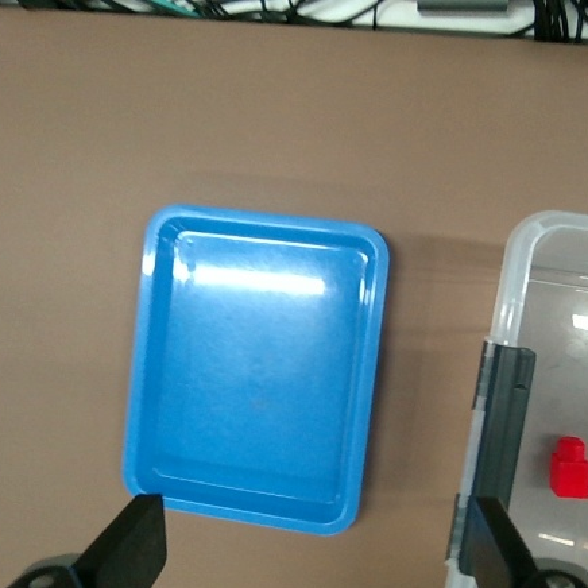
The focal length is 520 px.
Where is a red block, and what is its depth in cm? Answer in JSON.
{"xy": [569, 465], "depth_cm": 51.6}
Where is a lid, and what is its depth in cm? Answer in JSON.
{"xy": [260, 306], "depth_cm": 58.0}
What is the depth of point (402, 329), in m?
0.57
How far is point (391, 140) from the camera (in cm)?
55.6
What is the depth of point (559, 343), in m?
0.55
